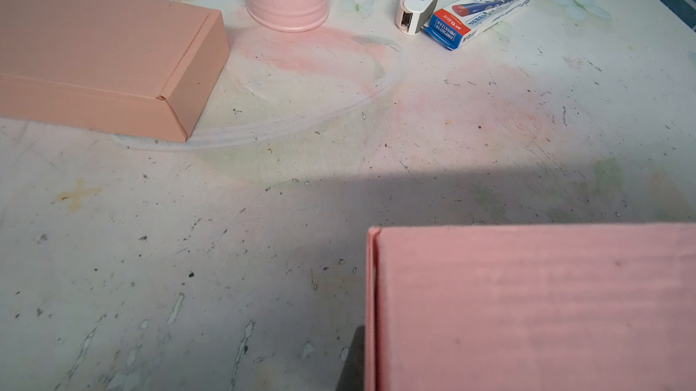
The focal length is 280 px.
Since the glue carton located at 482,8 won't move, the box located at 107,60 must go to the right in the image to meet it.
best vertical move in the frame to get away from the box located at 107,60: down
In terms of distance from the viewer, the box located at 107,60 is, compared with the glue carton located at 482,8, closer.
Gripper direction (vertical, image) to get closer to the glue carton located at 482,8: up.
